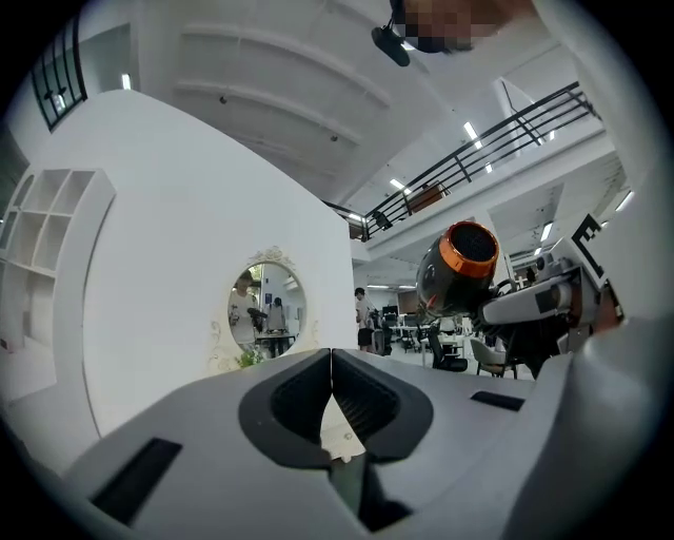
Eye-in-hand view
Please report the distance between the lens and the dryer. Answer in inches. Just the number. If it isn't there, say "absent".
4.8
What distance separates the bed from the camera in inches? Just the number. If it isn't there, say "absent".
absent
